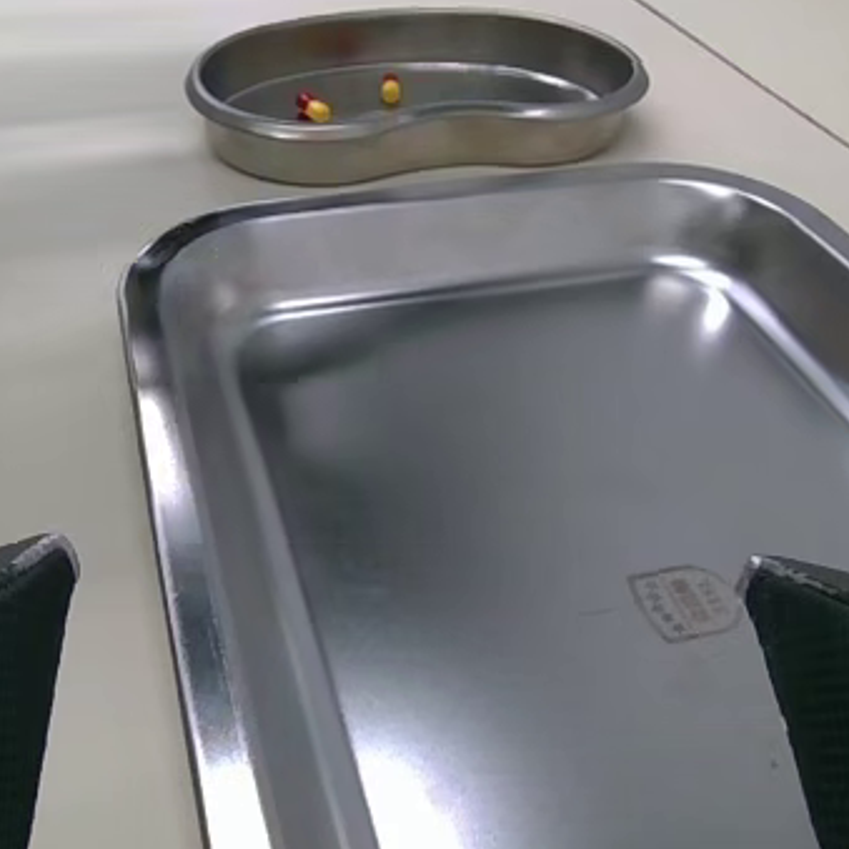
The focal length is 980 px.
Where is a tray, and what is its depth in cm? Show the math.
Position in the image: (502, 76)
Opposite edges: (198, 111), (644, 71)
Apparent size = √((644 - 198)² + (111 - 71)²) = 448 px
Actual size ≈ 16.9 cm
Depth = focal length · actual size / apparent size = 980 · 16.9 / 448 = 37.0 cm
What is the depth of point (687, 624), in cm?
21.0
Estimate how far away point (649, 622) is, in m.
0.211
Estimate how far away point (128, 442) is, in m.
0.249
